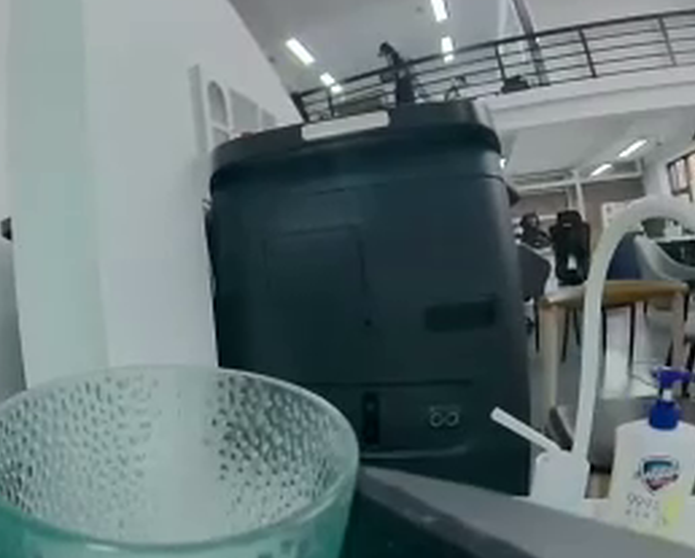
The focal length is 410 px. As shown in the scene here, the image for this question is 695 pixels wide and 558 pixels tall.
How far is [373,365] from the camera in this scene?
67.4cm

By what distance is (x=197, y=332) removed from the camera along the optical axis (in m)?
0.597

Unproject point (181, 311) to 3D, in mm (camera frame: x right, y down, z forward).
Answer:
(-236, 50, 561)

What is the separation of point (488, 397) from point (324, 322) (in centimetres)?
29.0

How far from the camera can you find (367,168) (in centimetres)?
65.9

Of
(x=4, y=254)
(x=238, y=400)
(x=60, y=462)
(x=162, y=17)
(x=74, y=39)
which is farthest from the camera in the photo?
(x=4, y=254)

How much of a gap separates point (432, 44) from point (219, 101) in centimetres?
520.1

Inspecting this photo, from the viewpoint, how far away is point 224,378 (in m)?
0.096

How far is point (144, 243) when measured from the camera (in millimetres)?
487

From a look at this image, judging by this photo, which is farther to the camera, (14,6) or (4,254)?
(4,254)

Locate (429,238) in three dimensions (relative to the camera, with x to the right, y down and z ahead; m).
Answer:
(0.128, -0.061, 0.668)

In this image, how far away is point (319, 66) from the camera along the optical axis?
18.903ft

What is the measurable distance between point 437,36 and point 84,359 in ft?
22.497

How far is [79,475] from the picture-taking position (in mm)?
77

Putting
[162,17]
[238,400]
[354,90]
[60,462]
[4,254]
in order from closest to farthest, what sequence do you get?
[60,462]
[238,400]
[162,17]
[4,254]
[354,90]

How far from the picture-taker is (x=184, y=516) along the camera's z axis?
0.096 m

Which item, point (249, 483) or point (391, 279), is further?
point (391, 279)

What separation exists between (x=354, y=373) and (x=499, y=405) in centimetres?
24.2

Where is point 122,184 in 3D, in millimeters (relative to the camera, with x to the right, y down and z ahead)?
(-276, -122, 451)

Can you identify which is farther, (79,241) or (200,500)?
(79,241)

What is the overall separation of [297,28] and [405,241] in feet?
19.330

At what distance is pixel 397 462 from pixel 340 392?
5.91 inches

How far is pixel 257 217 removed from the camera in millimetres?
672
